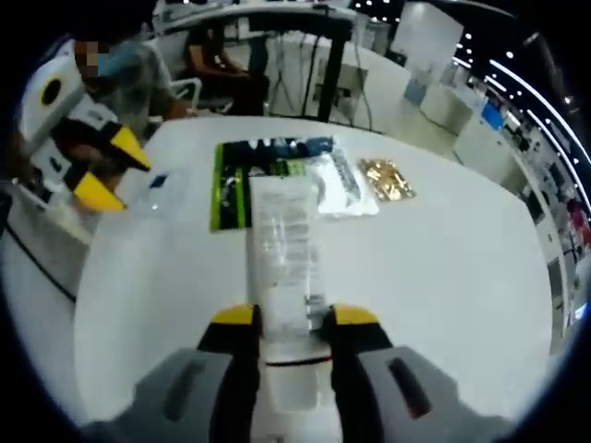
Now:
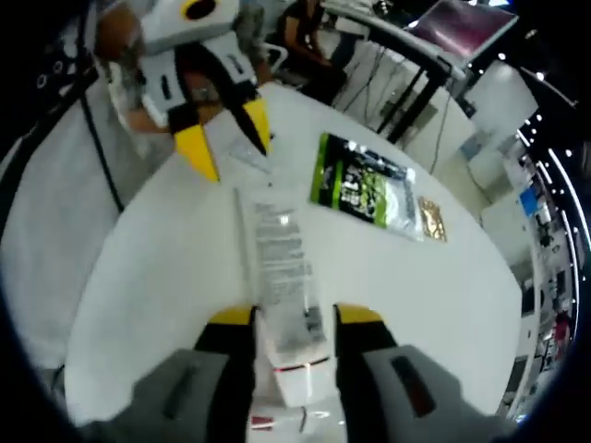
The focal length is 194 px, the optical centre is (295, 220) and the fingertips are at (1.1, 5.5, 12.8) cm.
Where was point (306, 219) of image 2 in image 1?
[213, 247]
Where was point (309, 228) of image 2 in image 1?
[218, 258]
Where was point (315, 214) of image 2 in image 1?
[220, 239]
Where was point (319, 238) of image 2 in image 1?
[230, 263]
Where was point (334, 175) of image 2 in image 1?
[235, 187]
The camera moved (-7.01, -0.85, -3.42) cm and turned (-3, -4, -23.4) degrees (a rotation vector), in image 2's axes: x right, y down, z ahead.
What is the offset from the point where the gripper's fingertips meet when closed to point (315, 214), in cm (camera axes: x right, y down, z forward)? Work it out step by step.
In image 1: (220, 239)
Lens distortion: small
With the camera's turn undone = (220, 239) rotated by (3, 4, 23.4) degrees = (236, 201)
Parallax in x = 236 - 315 = -79 px
Pixels from centre = 236 - 295 = -59 px
Depth = (focal length × move right - pixels from centre × move ahead) / parallax = (194 × (-7.01) - (-59) × (-3.42)) / (-79) = (-1359.94 - 201.78) / (-79) = -1561.72 / (-79) = 19.8 cm
Right of the camera = (x - centre x) × depth / focal length = (315 - 295) × 19.8 / 194 = 2.0 cm
Down from the camera = (y - centre y) × depth / focal length = (214 - 220) × 19.8 / 194 = -0.6 cm
From the fingertips = (right, down, depth) - fingertips = (2.0, -0.6, 19.8) - (1.1, 5.5, 12.8) = (0.9, -6.1, 7.0) cm
Would the fingertips close on that exact spot? no
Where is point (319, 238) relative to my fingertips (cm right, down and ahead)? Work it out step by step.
In image 1: (230, 263)
Lens distortion: small
With the camera's turn undone = (230, 263) rotated by (3, 4, 23.4) degrees = (235, 226)
Parallax in x = 235 - 319 = -84 px
Pixels from centre = 235 - 295 = -60 px
Depth = (focal length × move right - pixels from centre × move ahead) / parallax = (194 × (-7.01) - (-60) × (-3.42)) / (-84) = (-1359.94 - 205.2) / (-84) = -1565.14 / (-84) = 18.6 cm
Right of the camera = (x - centre x) × depth / focal length = (319 - 295) × 18.6 / 194 = 2.3 cm
Down from the camera = (y - centre y) × depth / focal length = (238 - 220) × 18.6 / 194 = 1.7 cm
From the fingertips = (right, down, depth) - fingertips = (2.3, 1.7, 18.6) - (1.1, 5.5, 12.8) = (1.2, -3.8, 5.8) cm
Would the fingertips close on that exact spot? no
